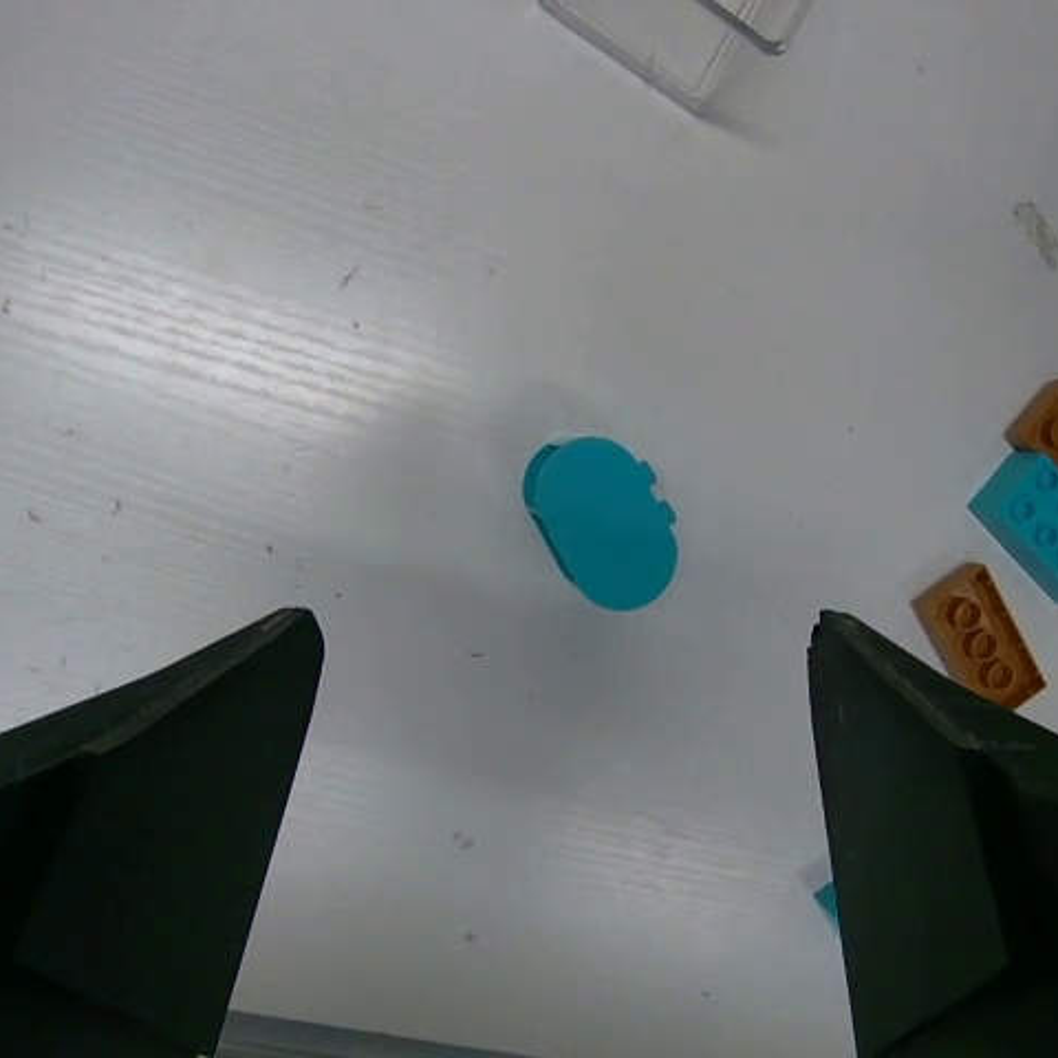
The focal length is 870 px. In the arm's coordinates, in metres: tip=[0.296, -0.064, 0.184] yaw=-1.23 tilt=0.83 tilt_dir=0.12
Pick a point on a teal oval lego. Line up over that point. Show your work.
Teal oval lego: pixel (600, 523)
Where the gripper would land: (451, 545)
Gap right in the image ≈ 0.047 m
Gap up in the image ≈ 0.010 m
Image right, in the arm's axes = (cos(yaw), sin(yaw)) = (cos(-1.23), sin(-1.23)) = (0.334, -0.942)
Image up, in the arm's axes = (-sin(yaw), cos(yaw)) = (0.942, 0.334)
Move = gap right × image right + gap up × image up = 0.047 × (0.334, -0.942) + 0.010 × (0.942, 0.334) = (0.025, -0.041) m
Target = tip + move = (0.296, -0.064) + (0.025, -0.041) = (0.321, -0.105) m
Length of the move = √(0.025² + (-0.041)²) = 0.048 m
Lined up to begin with (within 0.02 m)? 0.048 ≥ 0.02, so no
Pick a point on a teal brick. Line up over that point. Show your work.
Teal brick: pixel (1050, 525)
Where the gripper would land: (451, 545)
Gap right in the image ≈ 0.236 m
Gap up in the image ≈ 0.008 m
Image right, in the arm's axes = (cos(yaw), sin(yaw)) = (cos(-1.23), sin(-1.23)) = (0.334, -0.942)
Image up, in the arm's axes = (-sin(yaw), cos(yaw)) = (0.942, 0.334)
Move = gap right × image right + gap up × image up = 0.236 × (0.334, -0.942) + 0.008 × (0.942, 0.334) = (0.086, -0.220) m
Target = tip + move = (0.296, -0.064) + (0.086, -0.220) = (0.382, -0.284) m
Length of the move = √(0.086² + (-0.220)²) = 0.236 m
Lined up to begin with (within 0.02 m)? 0.236 ≥ 0.02, so no
